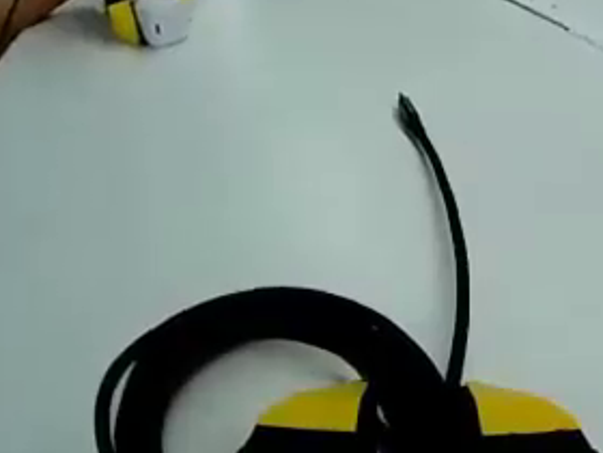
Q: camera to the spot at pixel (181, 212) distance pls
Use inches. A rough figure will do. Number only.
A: 8
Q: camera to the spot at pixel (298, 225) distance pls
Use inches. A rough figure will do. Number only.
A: 7
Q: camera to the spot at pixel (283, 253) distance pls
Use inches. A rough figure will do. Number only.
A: 7
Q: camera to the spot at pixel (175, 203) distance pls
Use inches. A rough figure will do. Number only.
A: 8
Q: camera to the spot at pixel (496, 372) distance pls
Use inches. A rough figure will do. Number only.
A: 5
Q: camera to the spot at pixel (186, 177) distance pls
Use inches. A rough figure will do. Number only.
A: 8
